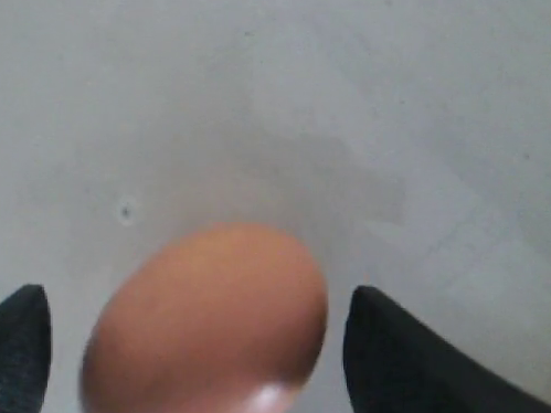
Operator: what is distance of the brown egg near column 204, row 346 to the camera
Robot: Somewhere near 0.10 metres.
